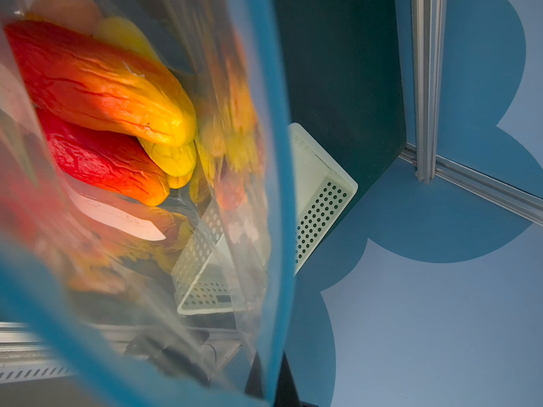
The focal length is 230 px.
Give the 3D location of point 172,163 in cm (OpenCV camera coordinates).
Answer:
(-9.0, -3.3, 21.0)

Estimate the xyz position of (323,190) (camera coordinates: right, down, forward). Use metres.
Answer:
(0.112, -0.023, 0.495)

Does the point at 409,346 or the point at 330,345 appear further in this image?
the point at 330,345

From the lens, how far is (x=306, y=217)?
1.672 feet

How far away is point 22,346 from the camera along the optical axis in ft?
1.097

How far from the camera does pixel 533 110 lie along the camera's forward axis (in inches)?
14.34

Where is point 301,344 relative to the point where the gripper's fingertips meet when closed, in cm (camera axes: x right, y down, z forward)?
(8.6, 32.5, 54.3)

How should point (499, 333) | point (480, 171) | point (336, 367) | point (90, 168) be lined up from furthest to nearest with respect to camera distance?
point (336, 367) → point (480, 171) → point (499, 333) → point (90, 168)

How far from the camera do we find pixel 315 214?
499 mm

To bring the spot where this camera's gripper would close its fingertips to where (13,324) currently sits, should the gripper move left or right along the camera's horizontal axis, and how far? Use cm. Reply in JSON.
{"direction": "left", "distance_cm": 37.1}

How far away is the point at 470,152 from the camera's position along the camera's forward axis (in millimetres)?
507

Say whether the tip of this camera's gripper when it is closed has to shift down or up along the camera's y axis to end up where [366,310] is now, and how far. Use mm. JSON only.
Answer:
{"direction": "down", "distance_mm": 206}

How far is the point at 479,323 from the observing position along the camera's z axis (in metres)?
0.468

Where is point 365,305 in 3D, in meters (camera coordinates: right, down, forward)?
(0.246, 0.253, 0.584)

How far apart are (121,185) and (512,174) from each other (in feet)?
2.236

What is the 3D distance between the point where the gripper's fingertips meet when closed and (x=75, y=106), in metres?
0.189

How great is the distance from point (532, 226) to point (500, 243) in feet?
0.206

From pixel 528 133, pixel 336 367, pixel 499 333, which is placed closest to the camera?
pixel 528 133

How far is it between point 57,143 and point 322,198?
42.2 cm

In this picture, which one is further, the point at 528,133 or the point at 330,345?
the point at 330,345

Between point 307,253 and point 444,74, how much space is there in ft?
1.290

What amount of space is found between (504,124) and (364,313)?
46.1cm

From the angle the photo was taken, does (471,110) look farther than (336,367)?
No

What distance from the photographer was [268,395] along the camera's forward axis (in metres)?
0.064

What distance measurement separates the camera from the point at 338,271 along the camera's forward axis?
0.646 metres

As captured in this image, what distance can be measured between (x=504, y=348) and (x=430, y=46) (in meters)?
0.542

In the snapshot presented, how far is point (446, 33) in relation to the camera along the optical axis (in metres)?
0.370
